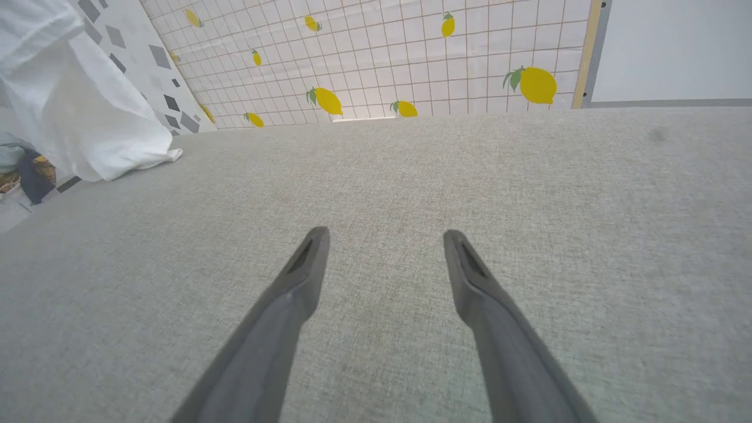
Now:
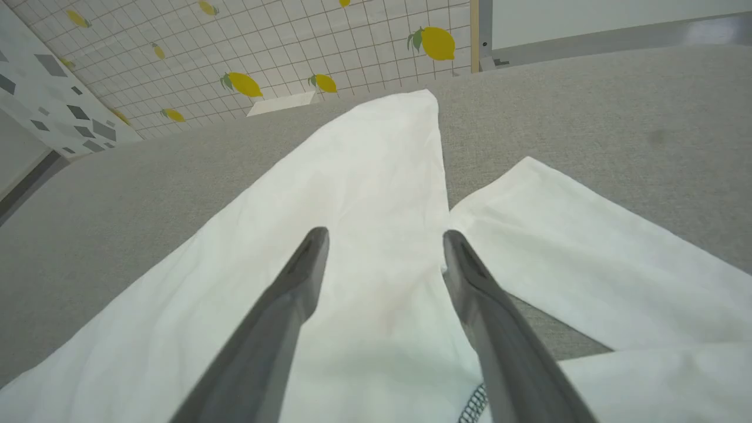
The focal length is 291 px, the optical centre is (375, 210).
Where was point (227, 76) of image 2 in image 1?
[313, 91]
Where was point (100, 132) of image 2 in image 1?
[186, 124]
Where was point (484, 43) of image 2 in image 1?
[584, 93]
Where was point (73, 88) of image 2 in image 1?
[173, 80]
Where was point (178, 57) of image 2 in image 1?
[273, 66]
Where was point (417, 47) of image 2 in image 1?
[513, 86]
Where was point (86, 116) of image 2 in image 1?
[177, 108]
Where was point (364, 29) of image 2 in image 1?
[461, 61]
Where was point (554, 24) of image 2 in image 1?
[667, 84]
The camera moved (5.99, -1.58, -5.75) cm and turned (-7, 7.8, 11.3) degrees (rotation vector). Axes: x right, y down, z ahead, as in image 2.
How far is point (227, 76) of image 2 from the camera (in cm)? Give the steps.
In image 1: (313, 91)
Lens distortion: small
With the camera's turn undone = (313, 91) rotated by (7, -7.8, -11.3) degrees = (236, 61)
Disparity in y = 61 - 76 = -15 px
Pixels from centre = 61 - 210 = -149 px
Depth = (focal length * move down - pixels from centre * move ahead) / disparity = (291 * (-1.58) - (-149) * (-5.75)) / (-15) = (-459.78 - 856.75) / (-15) = -1316.53 / (-15) = 87.8 cm
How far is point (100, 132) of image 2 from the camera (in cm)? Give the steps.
In image 1: (186, 124)
Lens distortion: too large to triangulate
Depth by eye ~ 113.4 cm
